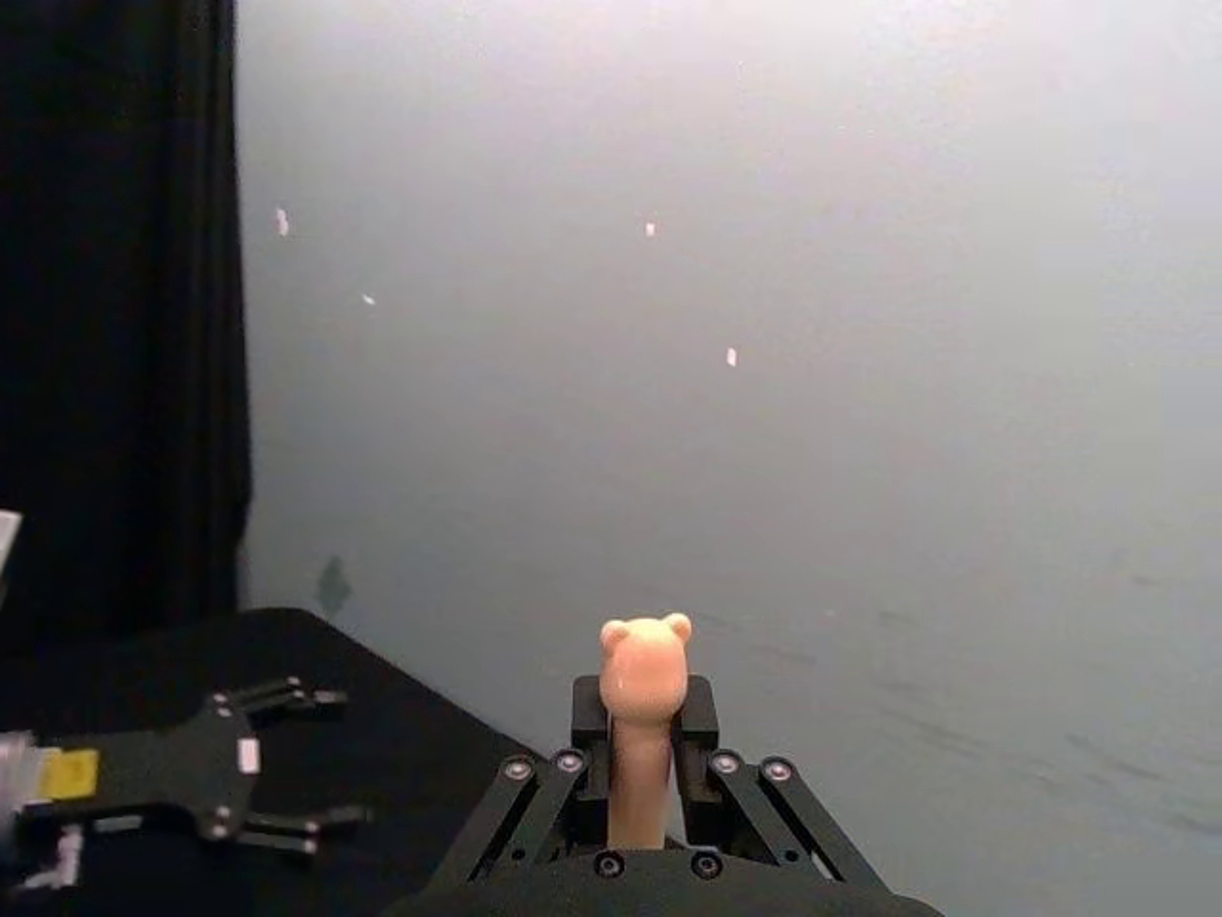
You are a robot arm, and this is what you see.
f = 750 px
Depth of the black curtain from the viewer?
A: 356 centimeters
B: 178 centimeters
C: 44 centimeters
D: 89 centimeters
D
